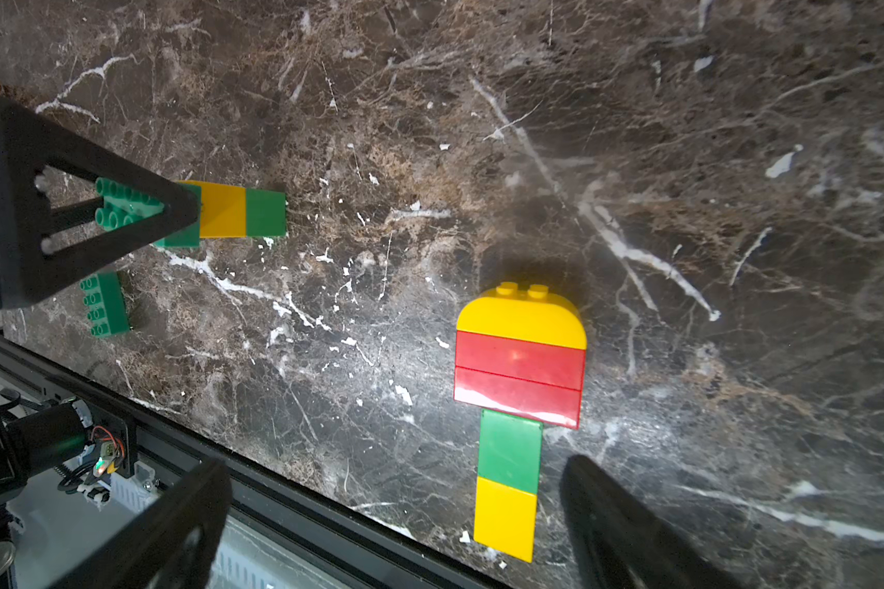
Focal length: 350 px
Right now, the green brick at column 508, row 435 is 113mm from the gripper tips.
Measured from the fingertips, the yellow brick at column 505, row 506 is 132mm away.
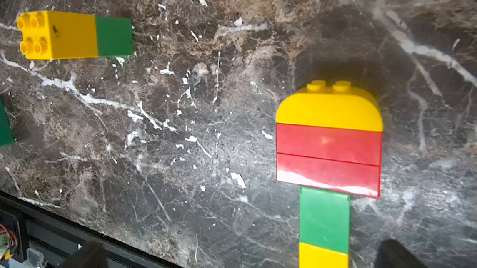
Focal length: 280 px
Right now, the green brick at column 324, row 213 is 103mm from the gripper tips.
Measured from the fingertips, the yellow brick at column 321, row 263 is 119mm away.
